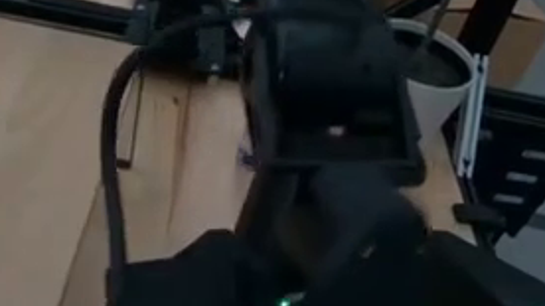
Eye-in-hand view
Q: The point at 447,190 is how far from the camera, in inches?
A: 30.0 in.
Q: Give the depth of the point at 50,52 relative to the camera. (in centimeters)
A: 53.7 cm.
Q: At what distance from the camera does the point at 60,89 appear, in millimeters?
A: 505 mm.
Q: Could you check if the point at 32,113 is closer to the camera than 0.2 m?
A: No.
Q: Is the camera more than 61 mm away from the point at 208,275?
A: Yes.
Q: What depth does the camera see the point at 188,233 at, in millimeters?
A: 622 mm.
